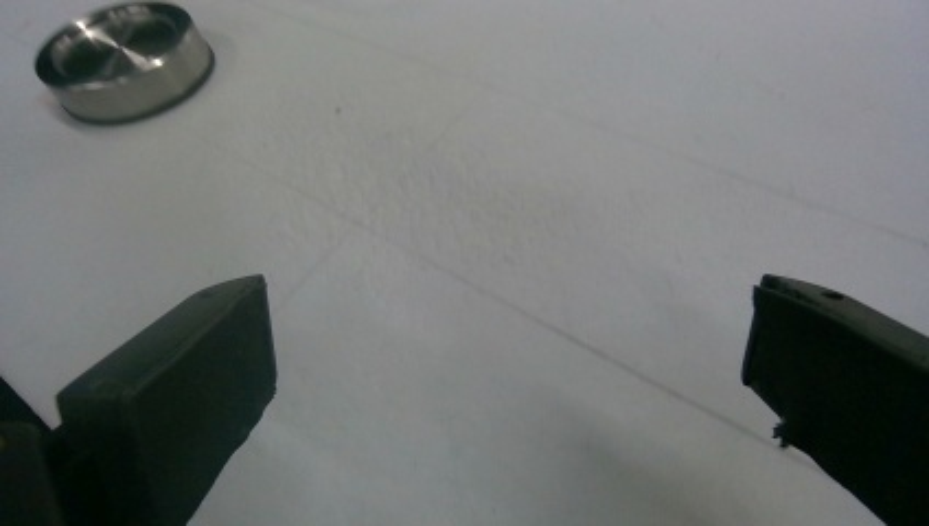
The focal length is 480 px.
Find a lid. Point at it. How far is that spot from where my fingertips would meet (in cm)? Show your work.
Where the fingertips would meet: pixel (501, 290), depth ≈ 11.2 cm
Lid: pixel (125, 60), depth ≈ 21.9 cm
Forward = object depth - fingertip depth = 21.9 - 11.2 = 10.7 cm
Right of the fingertips ≈ -16.6 cm
Down from the fingertips ≈ -10.0 cm
Distance = √(forward² + right² + down²) = √(10.7² + (-16.6)² + (-10.0)²) = 22.1 cm
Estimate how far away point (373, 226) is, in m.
0.18
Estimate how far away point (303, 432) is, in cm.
14.3
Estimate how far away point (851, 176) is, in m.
0.18
